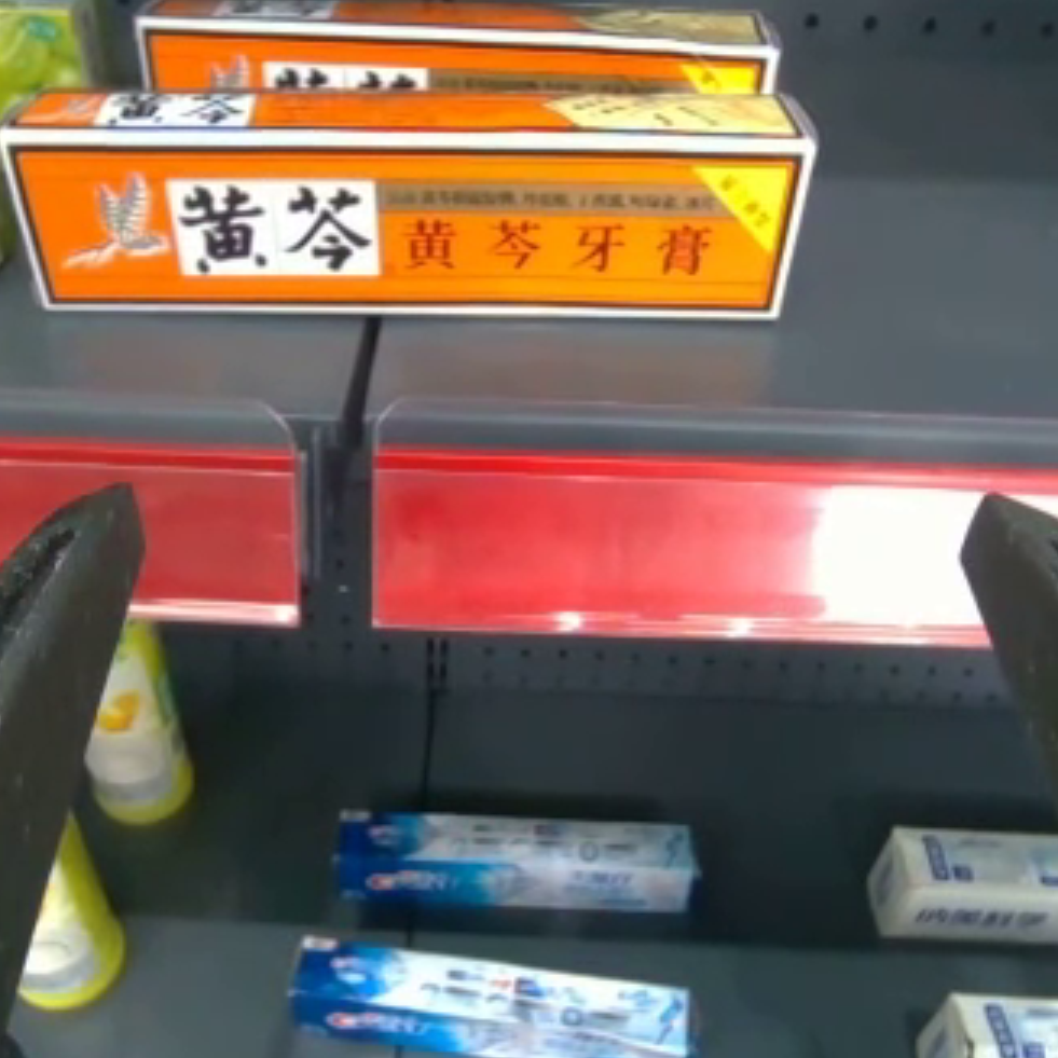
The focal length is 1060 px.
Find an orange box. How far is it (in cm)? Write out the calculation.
Pixel: (593, 205)
Endpoints: (17, 200), (800, 206)
Apparent span = sqrt((800 - 17)^2 + (206 - 200)^2) = 783 px
Physical span ≈ 18.8 cm
Depth = focal length * physical span / apparent span = 1060 * 18.8 / 783 = 25.5 cm
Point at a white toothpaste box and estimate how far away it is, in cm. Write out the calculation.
Pixel: (969, 884)
Endpoints: (987, 938), (991, 831)
Apparent span = sqrt((991 - 987)^2 + (938 - 831)^2) = 107 px
Physical span ≈ 6.0 cm
Depth = focal length * physical span / apparent span = 1060 * 6.0 / 107 = 59.4 cm
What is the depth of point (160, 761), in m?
0.640
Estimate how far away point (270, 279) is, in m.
0.267
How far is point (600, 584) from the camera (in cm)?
24.3
